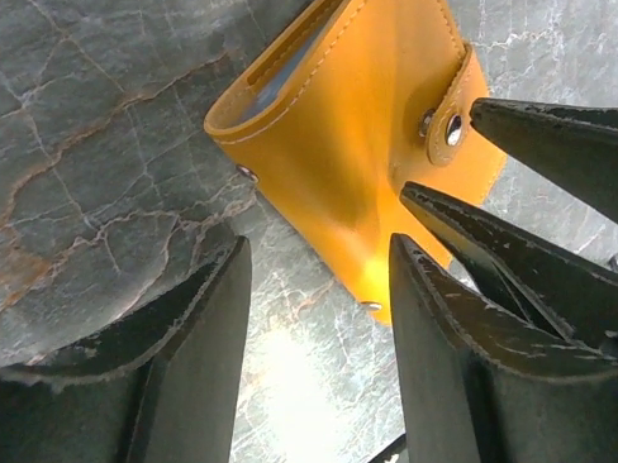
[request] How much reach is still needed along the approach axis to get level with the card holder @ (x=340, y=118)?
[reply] 17 millimetres.
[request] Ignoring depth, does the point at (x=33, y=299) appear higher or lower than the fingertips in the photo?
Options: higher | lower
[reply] lower
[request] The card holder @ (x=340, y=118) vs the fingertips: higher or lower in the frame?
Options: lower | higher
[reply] higher
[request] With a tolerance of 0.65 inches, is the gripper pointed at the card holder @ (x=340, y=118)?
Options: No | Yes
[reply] No
